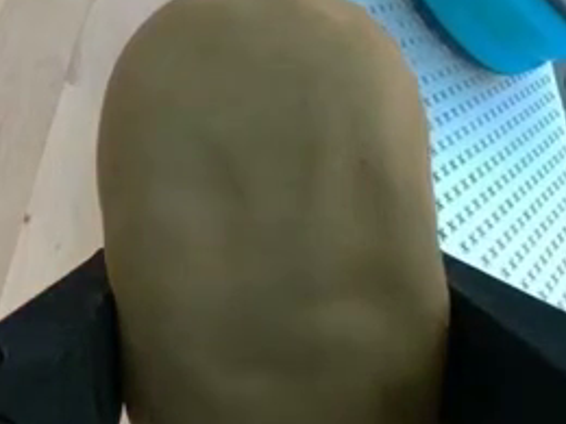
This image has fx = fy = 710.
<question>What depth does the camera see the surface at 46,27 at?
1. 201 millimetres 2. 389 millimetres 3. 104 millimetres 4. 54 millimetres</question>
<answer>2. 389 millimetres</answer>
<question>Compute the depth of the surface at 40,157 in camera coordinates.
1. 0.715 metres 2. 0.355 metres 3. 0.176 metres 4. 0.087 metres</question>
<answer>2. 0.355 metres</answer>
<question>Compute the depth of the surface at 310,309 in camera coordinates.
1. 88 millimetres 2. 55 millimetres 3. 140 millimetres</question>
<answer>1. 88 millimetres</answer>
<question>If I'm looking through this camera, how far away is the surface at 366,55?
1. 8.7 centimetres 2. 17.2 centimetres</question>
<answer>1. 8.7 centimetres</answer>
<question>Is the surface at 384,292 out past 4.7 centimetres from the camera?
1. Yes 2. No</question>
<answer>1. Yes</answer>
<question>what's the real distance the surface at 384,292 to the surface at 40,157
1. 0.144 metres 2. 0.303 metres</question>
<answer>2. 0.303 metres</answer>
